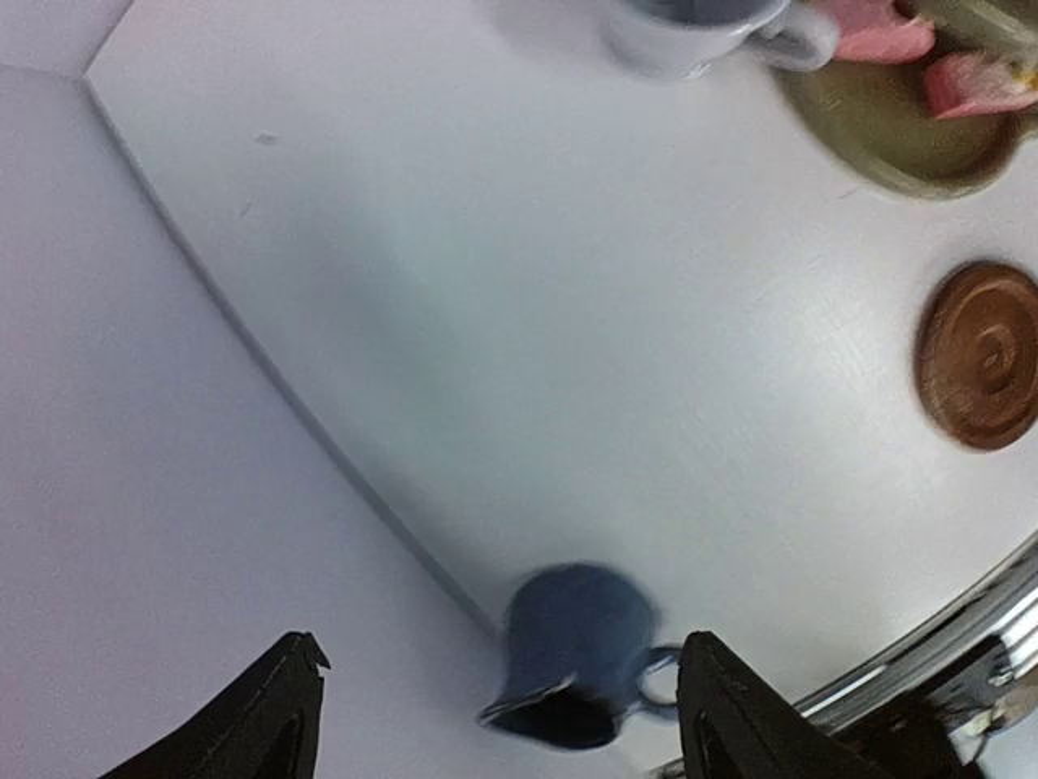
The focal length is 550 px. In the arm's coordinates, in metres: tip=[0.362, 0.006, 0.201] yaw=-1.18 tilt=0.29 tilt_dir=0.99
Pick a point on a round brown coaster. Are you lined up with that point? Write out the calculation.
Round brown coaster: pixel (978, 333)
Going straight down, the gripper lands at: (569, 402)
Error right in the image: about 0.237 m
Error up in the image: about 0.050 m
Image right, in the arm's axes = (cos(yaw), sin(yaw)) = (cos(-1.18), sin(-1.18)) = (0.381, -0.925)
Image up, in the arm's axes = (-sin(yaw), cos(yaw)) = (0.925, 0.381)
Move = error right * image right + error up * image up = 0.237 * (0.381, -0.925) + 0.050 * (0.925, 0.381) = (0.137, -0.200) m
Goal = tip + move = (0.362, 0.006) + (0.137, -0.200) = (0.499, -0.194) m
Length of the move = sqrt(0.137^2 + (-0.200)^2) = 0.242 m
Lined up (within 0.02 m)? 0.242 >= 0.02, so no
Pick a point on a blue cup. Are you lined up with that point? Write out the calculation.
Blue cup: pixel (581, 624)
Going straight down, the gripper lands at: (569, 402)
Error right in the image: about 0.013 m
Error up in the image: about -0.113 m
Image right, in the arm's axes = (cos(yaw), sin(yaw)) = (cos(-1.18), sin(-1.18)) = (0.381, -0.925)
Image up, in the arm's axes = (-sin(yaw), cos(yaw)) = (0.925, 0.381)
Move = error right * image right + error up * image up = 0.013 * (0.381, -0.925) + (-0.113) * (0.925, 0.381) = (-0.100, -0.055) m
Goal = tip + move = (0.362, 0.006) + (-0.100, -0.055) = (0.262, -0.049) m
Length of the move = sqrt((-0.100)^2 + (-0.055)^2) = 0.114 m
Lined up (within 0.02 m)? 0.114 >= 0.02, so no
